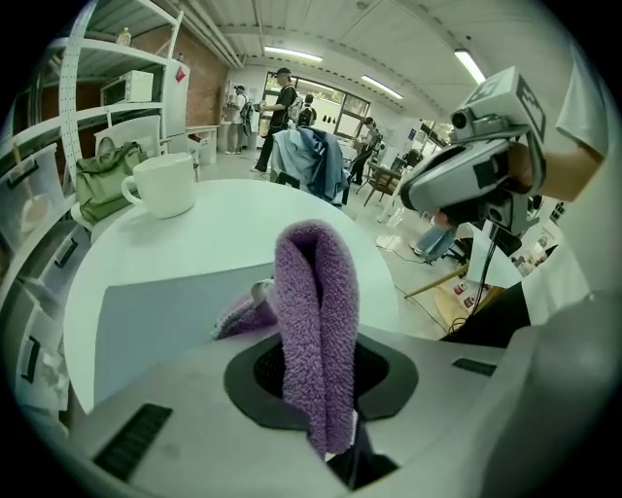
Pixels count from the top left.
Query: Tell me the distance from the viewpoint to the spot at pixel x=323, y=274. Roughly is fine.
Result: 7 cm
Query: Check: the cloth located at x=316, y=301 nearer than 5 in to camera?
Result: yes
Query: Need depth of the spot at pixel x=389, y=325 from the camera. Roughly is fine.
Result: 14 cm
